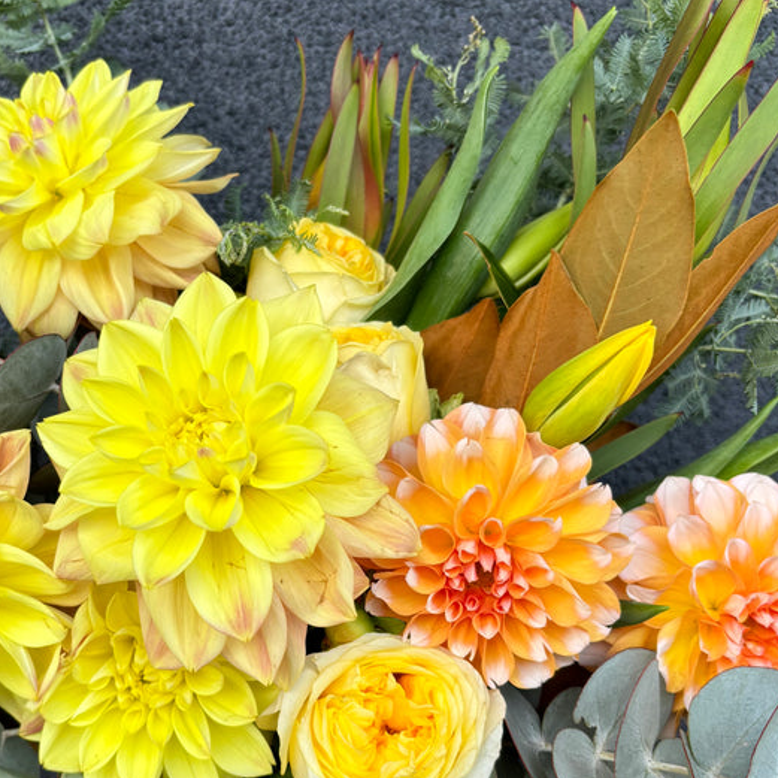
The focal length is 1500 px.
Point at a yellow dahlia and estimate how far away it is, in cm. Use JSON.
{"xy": [224, 475], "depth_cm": 47.0}
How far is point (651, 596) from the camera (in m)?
0.534
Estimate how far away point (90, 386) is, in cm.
47.3
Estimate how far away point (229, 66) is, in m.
0.743
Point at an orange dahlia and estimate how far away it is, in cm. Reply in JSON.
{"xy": [502, 547], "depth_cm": 50.5}
